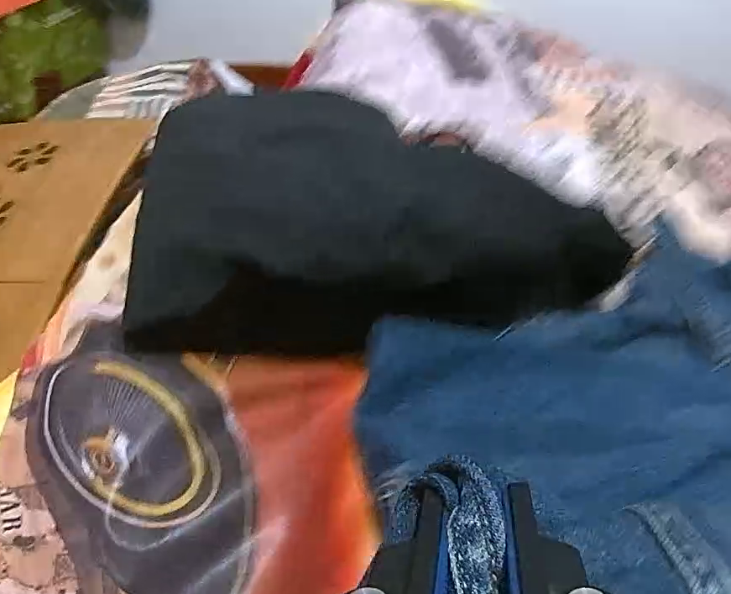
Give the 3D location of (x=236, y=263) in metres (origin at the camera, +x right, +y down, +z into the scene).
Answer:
(-0.057, -0.016, 0.224)

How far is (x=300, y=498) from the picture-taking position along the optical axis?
21.1cm

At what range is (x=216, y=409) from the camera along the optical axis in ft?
0.740

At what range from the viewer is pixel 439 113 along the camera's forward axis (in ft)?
1.555

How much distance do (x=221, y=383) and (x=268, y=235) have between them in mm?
71

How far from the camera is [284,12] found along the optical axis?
128.8 cm

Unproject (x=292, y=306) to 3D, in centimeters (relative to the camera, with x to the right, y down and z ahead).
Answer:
(-3.4, 0.4, 24.0)

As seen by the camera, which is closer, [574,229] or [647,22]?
[574,229]

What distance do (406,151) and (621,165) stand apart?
0.334 metres

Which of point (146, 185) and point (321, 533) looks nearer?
point (321, 533)

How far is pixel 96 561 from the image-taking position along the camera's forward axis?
0.170 metres

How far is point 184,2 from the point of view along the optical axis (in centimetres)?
127.6

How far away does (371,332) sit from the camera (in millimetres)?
252

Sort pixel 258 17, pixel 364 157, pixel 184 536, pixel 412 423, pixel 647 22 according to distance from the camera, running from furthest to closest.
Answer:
pixel 258 17 > pixel 647 22 > pixel 364 157 > pixel 412 423 > pixel 184 536

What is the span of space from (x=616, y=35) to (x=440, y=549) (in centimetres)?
149.9

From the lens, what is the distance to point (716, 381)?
23.0 centimetres

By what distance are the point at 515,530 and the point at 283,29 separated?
1504 mm
